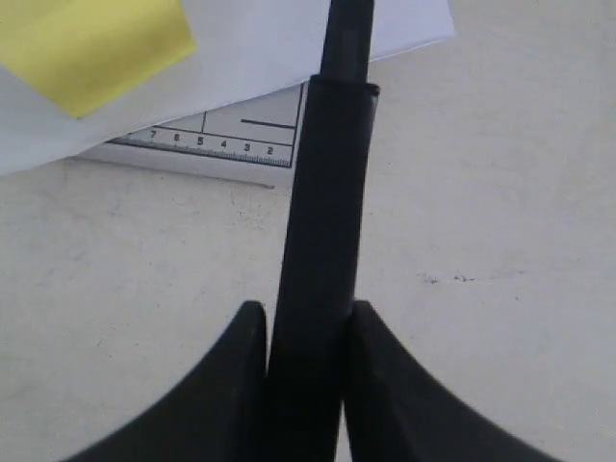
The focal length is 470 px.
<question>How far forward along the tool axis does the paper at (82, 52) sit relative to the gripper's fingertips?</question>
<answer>0.080 m</answer>
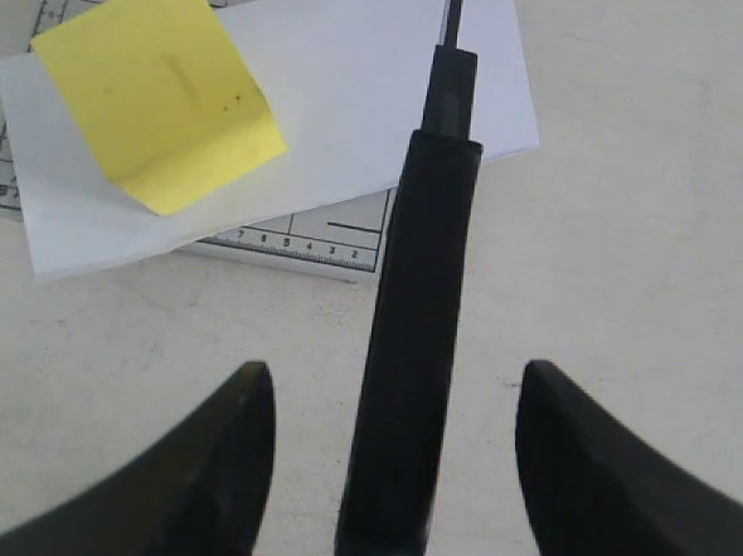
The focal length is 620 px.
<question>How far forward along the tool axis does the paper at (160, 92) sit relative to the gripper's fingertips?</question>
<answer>0.119 m</answer>
